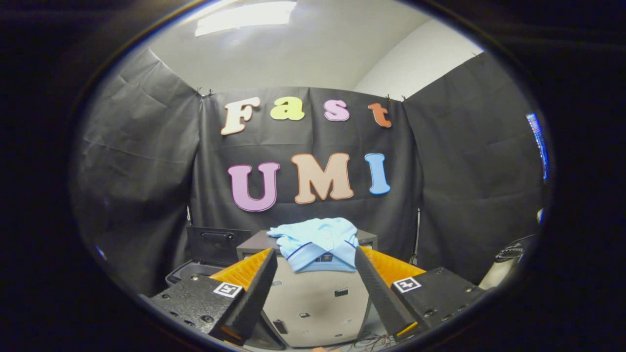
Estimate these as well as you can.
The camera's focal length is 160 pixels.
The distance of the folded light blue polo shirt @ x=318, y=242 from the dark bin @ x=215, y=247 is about 52 centimeters.
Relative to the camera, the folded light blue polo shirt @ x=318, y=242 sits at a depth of 35 centimeters.
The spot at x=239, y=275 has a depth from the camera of 8 centimeters.
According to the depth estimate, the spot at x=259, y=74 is 137 centimeters from the camera.
